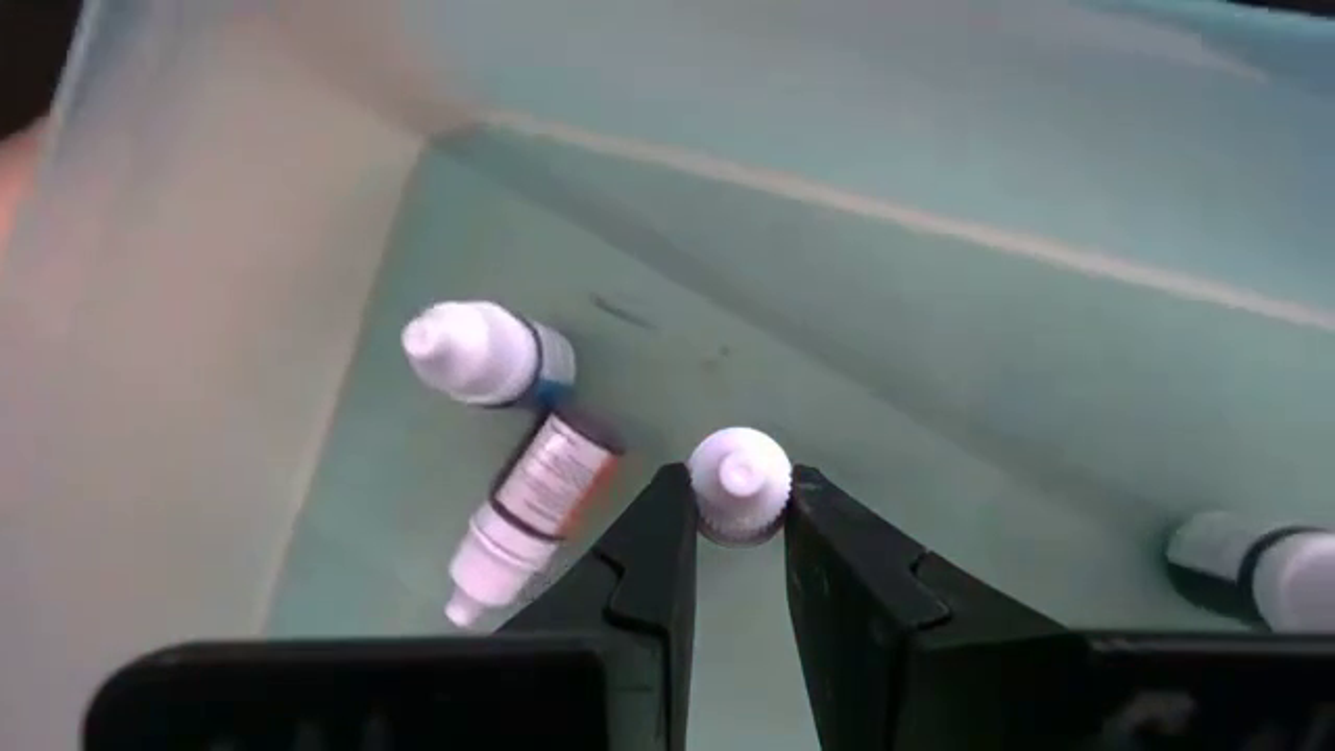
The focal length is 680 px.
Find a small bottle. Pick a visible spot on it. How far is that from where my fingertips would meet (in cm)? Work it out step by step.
Where the fingertips would meet: at (737, 493), depth ≈ 10.9 cm
Small bottle: at (741, 485), depth ≈ 9.2 cm
Ahead = object depth - fingertip depth = 9.2 - 10.9 = -1.7 cm
Right of the fingertips ≈ -0.1 cm
Down from the fingertips ≈ -0.4 cm
Total distance = √(ahead² + right² + down²) = √((-1.7)² + (-0.1)² + (-0.4)²) = 1.7 cm
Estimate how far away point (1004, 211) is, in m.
0.140
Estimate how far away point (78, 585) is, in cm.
16.7
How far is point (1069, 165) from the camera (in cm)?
13.8
